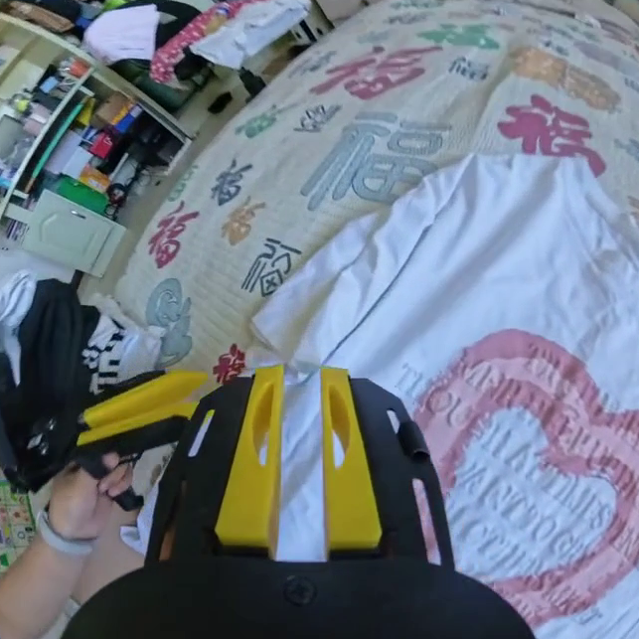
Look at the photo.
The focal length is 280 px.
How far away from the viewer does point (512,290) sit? 18.7 cm.
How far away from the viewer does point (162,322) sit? 39.7 cm.
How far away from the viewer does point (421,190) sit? 25.0 cm.
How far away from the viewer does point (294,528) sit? 19.0 cm.
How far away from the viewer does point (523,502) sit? 13.3 cm.
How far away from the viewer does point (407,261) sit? 23.1 cm.
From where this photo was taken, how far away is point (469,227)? 21.8 cm.
